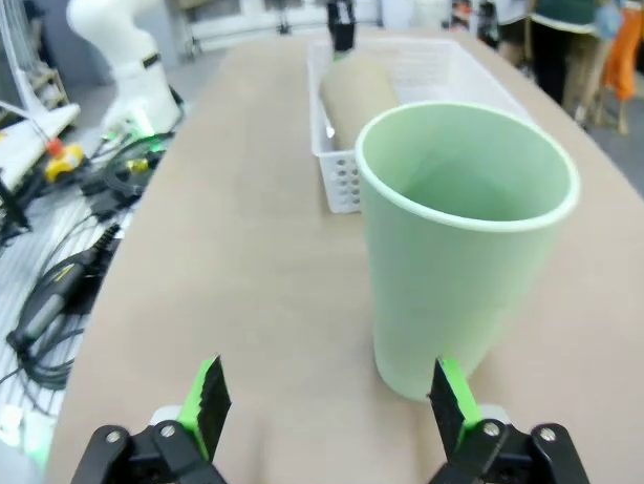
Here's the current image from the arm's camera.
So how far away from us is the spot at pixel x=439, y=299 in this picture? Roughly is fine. 0.13 m
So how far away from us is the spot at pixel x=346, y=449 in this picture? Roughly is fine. 0.20 m
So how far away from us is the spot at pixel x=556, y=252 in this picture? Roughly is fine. 0.30 m
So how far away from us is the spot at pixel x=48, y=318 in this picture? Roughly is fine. 0.42 m
